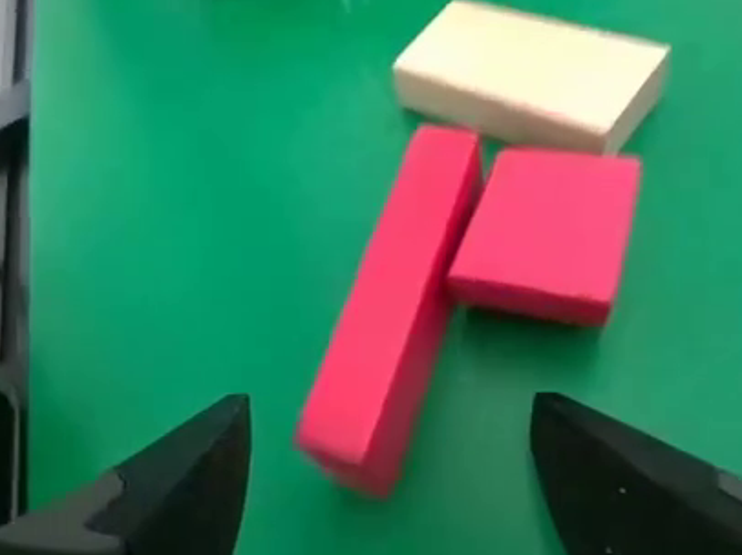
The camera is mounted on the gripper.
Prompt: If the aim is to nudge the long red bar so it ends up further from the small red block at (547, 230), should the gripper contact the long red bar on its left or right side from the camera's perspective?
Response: Right.

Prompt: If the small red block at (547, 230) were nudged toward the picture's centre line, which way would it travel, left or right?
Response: Left.

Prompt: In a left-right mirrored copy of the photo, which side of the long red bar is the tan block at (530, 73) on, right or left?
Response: Left.

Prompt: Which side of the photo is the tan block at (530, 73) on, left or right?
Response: Right.

